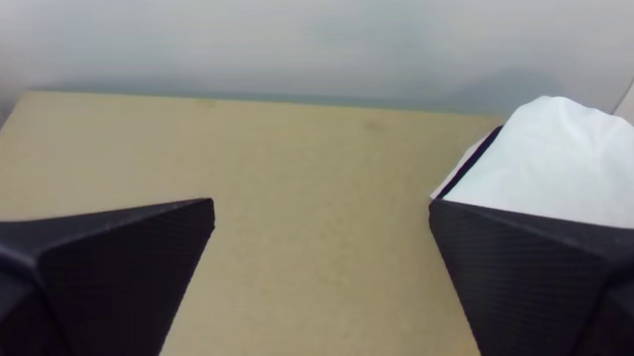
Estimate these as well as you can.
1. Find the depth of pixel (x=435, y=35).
51.7 cm
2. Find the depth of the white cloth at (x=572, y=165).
31.9 cm
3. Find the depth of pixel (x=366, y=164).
52.9 cm
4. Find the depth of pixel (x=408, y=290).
42.5 cm
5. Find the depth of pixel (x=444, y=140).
54.0 cm
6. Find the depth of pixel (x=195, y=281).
44.6 cm
